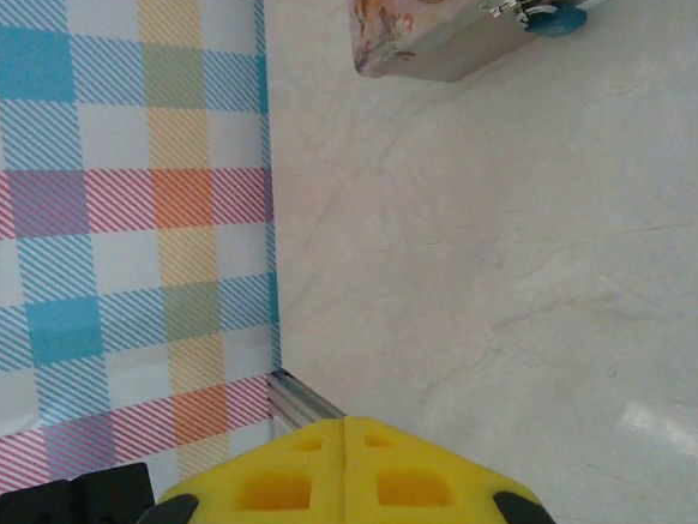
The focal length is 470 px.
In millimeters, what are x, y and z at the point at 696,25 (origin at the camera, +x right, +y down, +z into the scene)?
(176, -120, 243)

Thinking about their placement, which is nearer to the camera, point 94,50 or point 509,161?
point 509,161

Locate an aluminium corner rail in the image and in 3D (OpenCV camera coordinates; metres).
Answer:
[305,397], at (-0.064, 0.199, 0.688)

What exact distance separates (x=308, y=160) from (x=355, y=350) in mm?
246

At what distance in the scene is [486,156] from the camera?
0.363 meters

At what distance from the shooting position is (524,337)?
35.1 cm

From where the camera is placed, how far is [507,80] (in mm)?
339

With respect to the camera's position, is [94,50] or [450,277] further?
[94,50]

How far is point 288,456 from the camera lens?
7.4cm

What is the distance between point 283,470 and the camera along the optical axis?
0.071m

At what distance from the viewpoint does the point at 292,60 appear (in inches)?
24.07

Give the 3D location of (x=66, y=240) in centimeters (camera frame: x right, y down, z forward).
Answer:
(-38.2, -2.9, 62.3)

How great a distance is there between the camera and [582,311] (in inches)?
12.23

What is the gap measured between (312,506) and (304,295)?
597mm

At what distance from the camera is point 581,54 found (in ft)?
0.962

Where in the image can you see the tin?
(437, 34)

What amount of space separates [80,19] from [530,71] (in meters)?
0.585

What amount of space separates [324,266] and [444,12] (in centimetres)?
36.8

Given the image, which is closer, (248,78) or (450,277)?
(450,277)

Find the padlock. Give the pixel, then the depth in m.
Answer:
(547, 16), 0.267 m
